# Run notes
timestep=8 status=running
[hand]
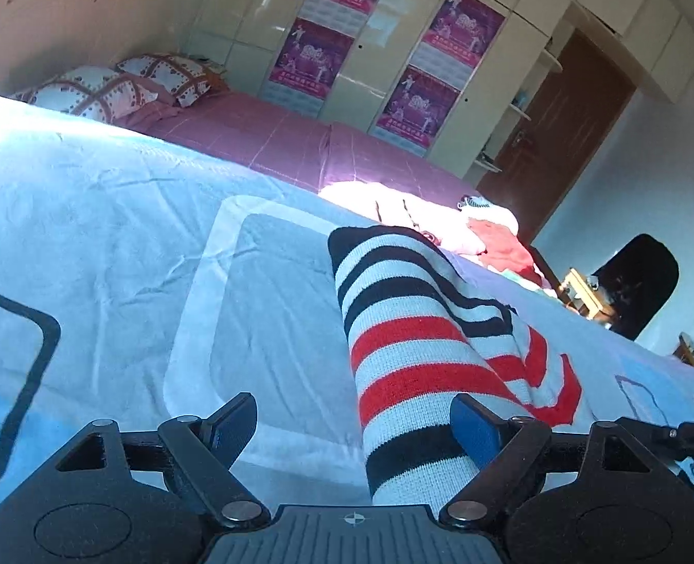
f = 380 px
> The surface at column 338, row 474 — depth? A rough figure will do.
around 19 centimetres
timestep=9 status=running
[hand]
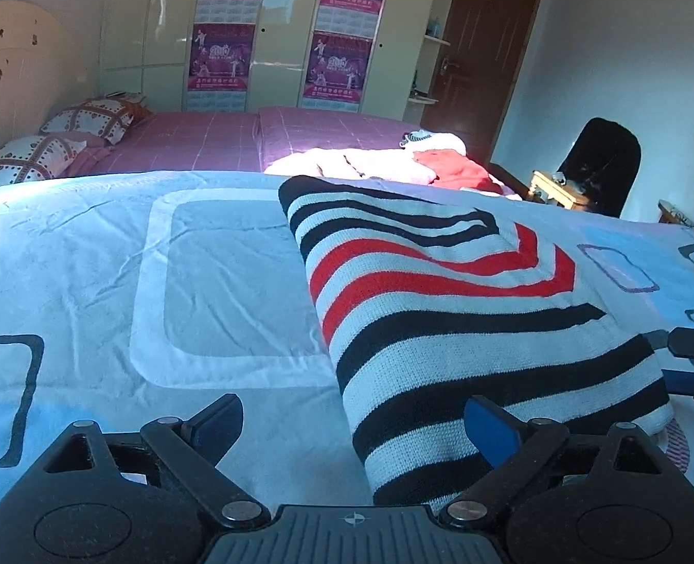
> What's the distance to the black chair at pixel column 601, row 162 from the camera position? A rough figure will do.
around 216 centimetres
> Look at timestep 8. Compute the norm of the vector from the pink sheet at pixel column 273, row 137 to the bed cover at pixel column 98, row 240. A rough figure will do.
around 131 centimetres
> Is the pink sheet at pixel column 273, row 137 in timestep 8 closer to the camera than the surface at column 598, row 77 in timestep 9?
yes
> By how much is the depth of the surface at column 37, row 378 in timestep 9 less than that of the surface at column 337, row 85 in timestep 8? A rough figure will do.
201 centimetres
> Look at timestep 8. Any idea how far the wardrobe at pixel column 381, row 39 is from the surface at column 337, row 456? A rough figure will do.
around 242 centimetres
